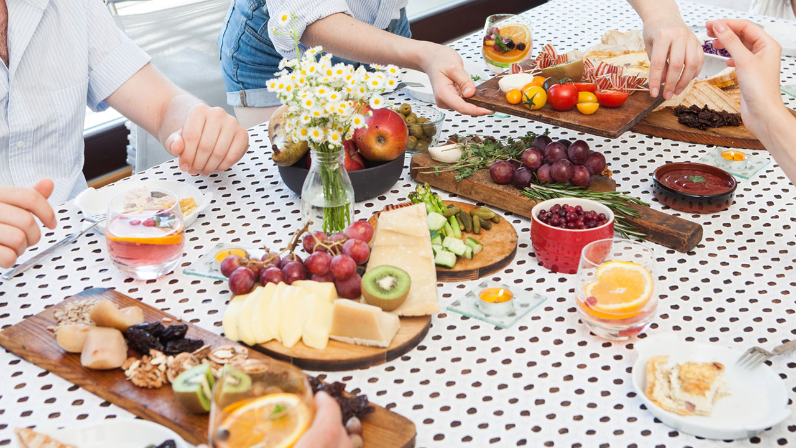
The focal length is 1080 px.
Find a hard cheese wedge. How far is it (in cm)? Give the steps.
Position in the image: (408, 256)
Endpoints: (395, 209), (425, 315)
Span in the image = √((425 − 395)² + (315 − 209)²) = 110 px
True span ≈ 14.2 cm
Distance from the camera = focal length × true span / span in the image = 1080 × 14.2 / 110 = 139.4 cm
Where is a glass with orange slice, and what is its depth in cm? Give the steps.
Position in the image: (616, 288)
Endpoints: (616, 238), (616, 340)
Span in the image = 340 − 238 = 102 px
True span ≈ 12.2 cm
Distance from the camera = focal length × true span / span in the image = 1080 × 12.2 / 102 = 129.2 cm
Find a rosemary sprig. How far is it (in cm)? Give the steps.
Position in the image: (599, 197)
Endpoints: (532, 184), (637, 216)
Span in the image = √((637 − 532)² + (216 − 184)²) = 110 px
True span ≈ 15.8 cm
Distance from the camera = focal length × true span / span in the image = 1080 × 15.8 / 110 = 155.1 cm
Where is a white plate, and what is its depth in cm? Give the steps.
Position in the image: (728, 411)
Endpoints: (636, 360), (786, 417)
Span in the image = √((786 − 636)² + (417 − 360)²) = 160 px
True span ≈ 17.8 cm
Distance from the camera = focal length × true span / span in the image = 1080 × 17.8 / 160 = 120.2 cm
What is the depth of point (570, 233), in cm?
142.0
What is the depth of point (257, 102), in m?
2.160
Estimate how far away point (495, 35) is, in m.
2.044
